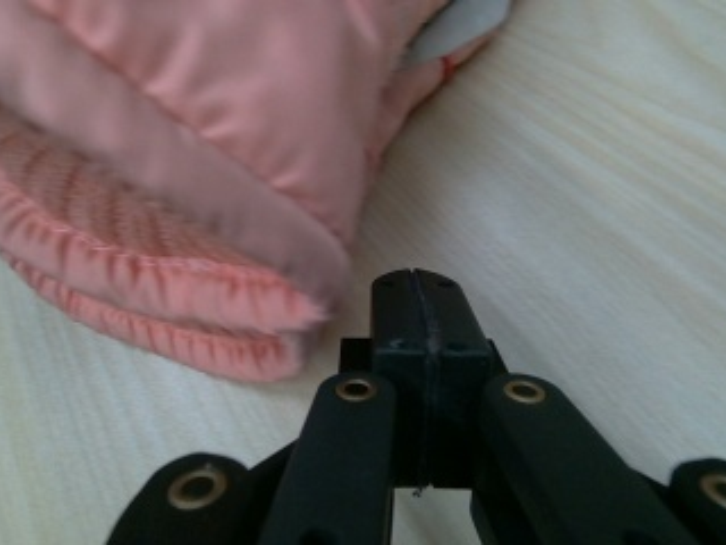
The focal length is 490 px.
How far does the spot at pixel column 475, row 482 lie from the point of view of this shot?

About 7.6 centimetres.

